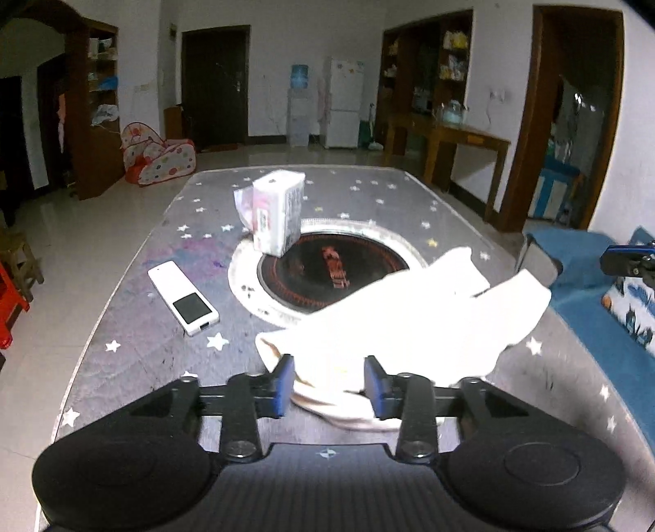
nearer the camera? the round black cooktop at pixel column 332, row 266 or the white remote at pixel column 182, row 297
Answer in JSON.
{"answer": "white remote"}
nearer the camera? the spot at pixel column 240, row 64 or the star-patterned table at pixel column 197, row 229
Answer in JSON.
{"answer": "star-patterned table at pixel column 197, row 229"}
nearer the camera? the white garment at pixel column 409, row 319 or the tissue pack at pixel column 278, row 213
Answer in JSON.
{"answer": "white garment"}
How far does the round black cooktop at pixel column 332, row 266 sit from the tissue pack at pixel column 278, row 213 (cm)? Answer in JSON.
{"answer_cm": 11.6}
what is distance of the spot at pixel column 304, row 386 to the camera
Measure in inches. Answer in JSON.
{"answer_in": 10.2}
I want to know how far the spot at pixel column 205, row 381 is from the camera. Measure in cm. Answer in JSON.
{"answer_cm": 28.2}
